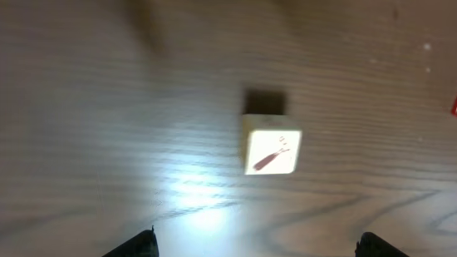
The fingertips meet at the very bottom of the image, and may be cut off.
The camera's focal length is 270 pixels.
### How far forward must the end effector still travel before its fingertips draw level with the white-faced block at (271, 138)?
Approx. 7.6 cm.

